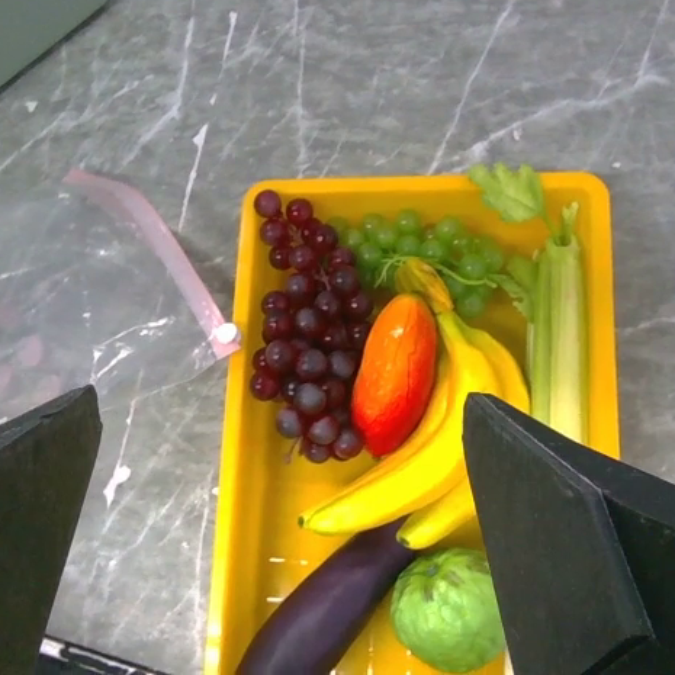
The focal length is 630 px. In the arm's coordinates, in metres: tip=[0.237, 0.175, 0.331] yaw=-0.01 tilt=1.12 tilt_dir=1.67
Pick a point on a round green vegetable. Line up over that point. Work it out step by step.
Round green vegetable: at (444, 603)
Going straight down, the gripper lands at: (393, 449)
Gap right in the picture ~ 0.029 m
Gap up in the picture ~ -0.089 m
Picture right, in the arm's axes = (cos(yaw), sin(yaw)) = (cos(-0.01), sin(-0.01)) = (1.000, -0.010)
Picture up, in the arm's axes = (-sin(yaw), cos(yaw)) = (0.010, 1.000)
Move = gap right * picture right + gap up * picture up = 0.029 * (1.000, -0.010) + (-0.089) * (0.010, 1.000) = (0.028, -0.089) m
New position = tip + move = (0.237, 0.175) + (0.028, -0.089) = (0.265, 0.086) m
Length of the move = sqrt(0.028**2 + (-0.089)**2) = 0.093 m
Lined up before moving (within 0.02 m)? 0.093 >= 0.02, so no
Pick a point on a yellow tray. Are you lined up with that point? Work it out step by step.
Yellow tray: at (269, 552)
Going straight down, the gripper lands at: (393, 449)
Gap right in the picture ~ -0.094 m
Gap up in the picture ~ -0.071 m
Picture right, in the arm's axes = (cos(yaw), sin(yaw)) = (cos(-0.01), sin(-0.01)) = (1.000, -0.010)
Picture up, in the arm's axes = (-sin(yaw), cos(yaw)) = (0.010, 1.000)
Move = gap right * picture right + gap up * picture up = -0.094 * (1.000, -0.010) + (-0.071) * (0.010, 1.000) = (-0.095, -0.070) m
New position = tip + move = (0.237, 0.175) + (-0.095, -0.070) = (0.142, 0.105) m
Length of the move = sqrt((-0.095)**2 + (-0.070)**2) = 0.118 m
Lined up (within 0.02 m)? 0.118 >= 0.02, so no
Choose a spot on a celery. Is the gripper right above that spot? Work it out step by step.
Celery: at (543, 286)
Going straight down, the gripper lands at: (393, 449)
Gap right in the picture ~ 0.104 m
Gap up in the picture ~ 0.107 m
Picture right, in the arm's axes = (cos(yaw), sin(yaw)) = (cos(-0.01), sin(-0.01)) = (1.000, -0.010)
Picture up, in the arm's axes = (-sin(yaw), cos(yaw)) = (0.010, 1.000)
Move = gap right * picture right + gap up * picture up = 0.104 * (1.000, -0.010) + 0.107 * (0.010, 1.000) = (0.105, 0.106) m
New position = tip + move = (0.237, 0.175) + (0.105, 0.106) = (0.342, 0.281) m
Length of the move = sqrt(0.105**2 + 0.106**2) = 0.149 m
Lined up (within 0.02 m)? 0.149 >= 0.02, so no
